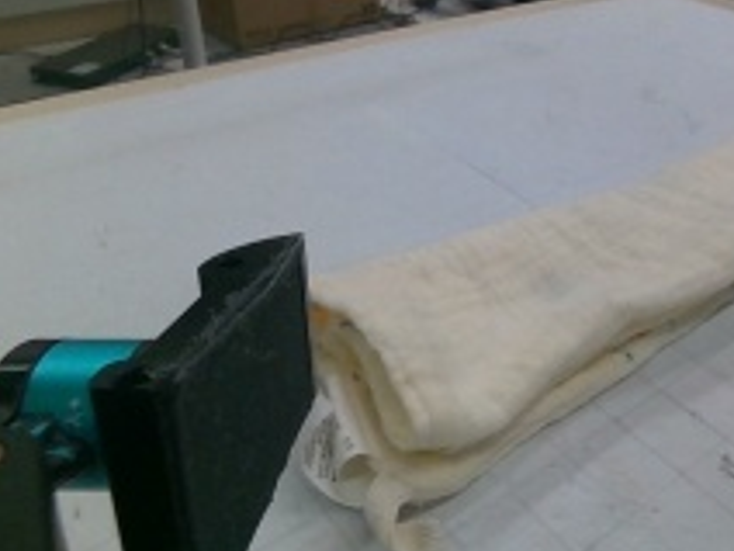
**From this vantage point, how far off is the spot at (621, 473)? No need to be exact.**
~19 cm

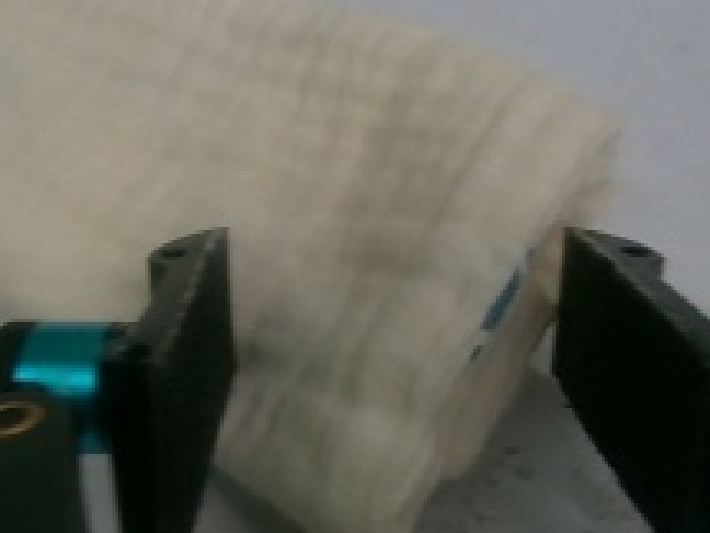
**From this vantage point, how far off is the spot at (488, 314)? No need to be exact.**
~9 cm

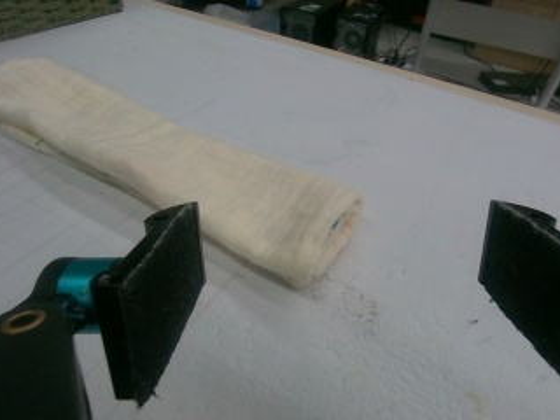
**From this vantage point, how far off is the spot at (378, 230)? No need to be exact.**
~23 cm

